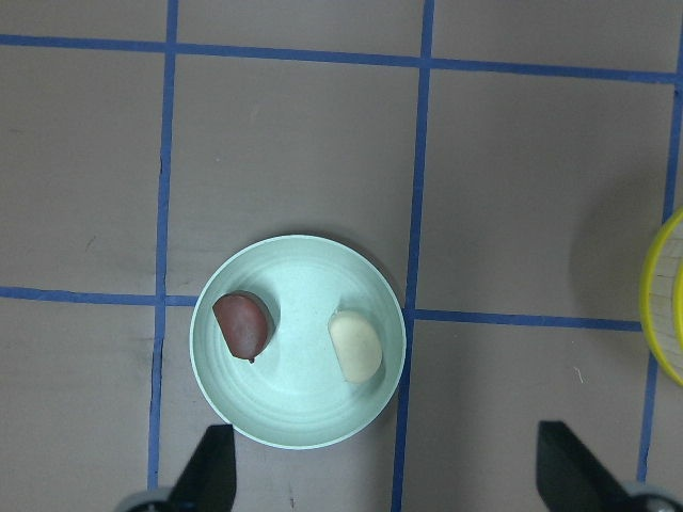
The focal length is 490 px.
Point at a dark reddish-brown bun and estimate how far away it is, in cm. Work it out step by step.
Pixel: (243, 325)
Endpoints: (233, 292), (259, 354)
Span in the image = √((259 - 233)² + (354 - 292)²) = 67 px
Physical span ≈ 6.1 cm
Depth = focal length × physical span / span in the image = 490 × 6.1 / 67 = 44.6 cm
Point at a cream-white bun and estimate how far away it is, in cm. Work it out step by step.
Pixel: (354, 344)
Endpoints: (345, 310), (368, 380)
Span in the image = √((368 - 345)² + (380 - 310)²) = 74 px
Physical span ≈ 6.7 cm
Depth = focal length × physical span / span in the image = 490 × 6.7 / 74 = 44.4 cm
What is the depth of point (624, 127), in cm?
47.5
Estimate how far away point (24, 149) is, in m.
0.477
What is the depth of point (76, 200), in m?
0.479
